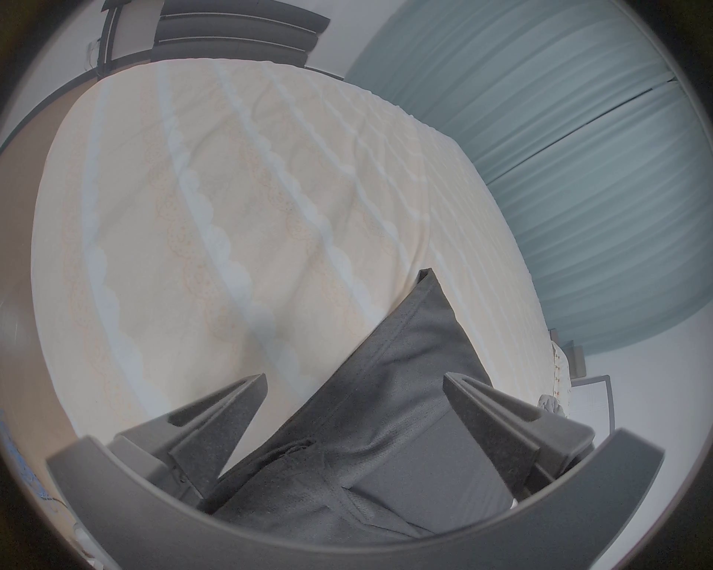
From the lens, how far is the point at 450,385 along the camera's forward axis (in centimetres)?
8.5

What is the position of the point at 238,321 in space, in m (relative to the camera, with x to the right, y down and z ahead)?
(-0.068, 0.021, 0.100)

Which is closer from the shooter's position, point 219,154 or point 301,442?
point 301,442

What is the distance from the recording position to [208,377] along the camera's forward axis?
8.2 cm

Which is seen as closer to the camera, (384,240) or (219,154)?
(219,154)

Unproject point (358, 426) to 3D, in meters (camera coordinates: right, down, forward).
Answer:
(0.001, 0.095, 0.112)

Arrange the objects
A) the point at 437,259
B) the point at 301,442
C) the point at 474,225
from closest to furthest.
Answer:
the point at 301,442, the point at 437,259, the point at 474,225

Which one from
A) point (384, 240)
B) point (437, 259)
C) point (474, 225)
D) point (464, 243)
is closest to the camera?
point (384, 240)

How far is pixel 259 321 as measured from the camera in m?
0.107

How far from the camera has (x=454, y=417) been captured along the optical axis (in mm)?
170

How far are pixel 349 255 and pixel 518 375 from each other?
484 mm

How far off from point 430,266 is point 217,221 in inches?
8.70

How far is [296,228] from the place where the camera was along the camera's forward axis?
5.53 inches

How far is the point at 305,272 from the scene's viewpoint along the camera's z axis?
0.134 metres

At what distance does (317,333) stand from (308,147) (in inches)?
7.62

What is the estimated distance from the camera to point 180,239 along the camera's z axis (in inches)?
3.57

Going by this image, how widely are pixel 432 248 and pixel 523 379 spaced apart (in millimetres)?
456

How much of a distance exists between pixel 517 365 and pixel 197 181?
0.615m

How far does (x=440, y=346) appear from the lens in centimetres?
17.8

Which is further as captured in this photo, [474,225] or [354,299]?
[474,225]

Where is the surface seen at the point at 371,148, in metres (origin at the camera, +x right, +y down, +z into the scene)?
(0.023, -0.205, 0.252)

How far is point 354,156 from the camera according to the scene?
0.217m

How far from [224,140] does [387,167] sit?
21.5cm
